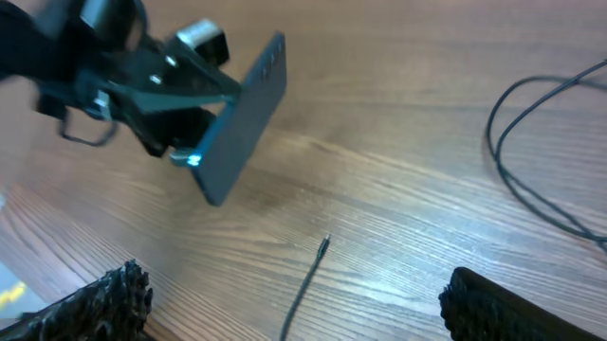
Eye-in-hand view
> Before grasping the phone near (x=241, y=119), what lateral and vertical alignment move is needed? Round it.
5 cm left, then 0 cm up
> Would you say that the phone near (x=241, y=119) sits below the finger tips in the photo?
no
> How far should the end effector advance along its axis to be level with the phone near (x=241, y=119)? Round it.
17 cm
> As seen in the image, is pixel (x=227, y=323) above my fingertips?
no
